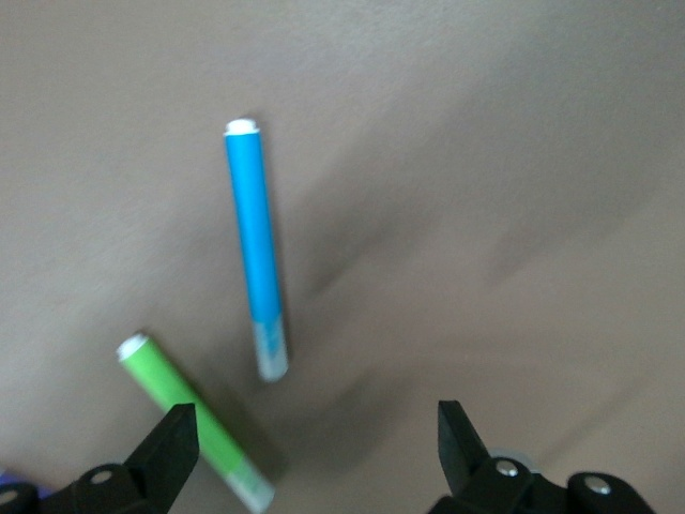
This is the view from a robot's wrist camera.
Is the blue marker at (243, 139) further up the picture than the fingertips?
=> Yes.
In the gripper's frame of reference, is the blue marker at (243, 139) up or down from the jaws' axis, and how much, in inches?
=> It's 4.3 in up in the gripper's frame.
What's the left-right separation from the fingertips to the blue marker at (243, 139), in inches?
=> From here, 1.3 in left.
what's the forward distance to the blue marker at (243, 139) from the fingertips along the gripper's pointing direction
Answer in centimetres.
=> 3.3 cm along the approach axis.
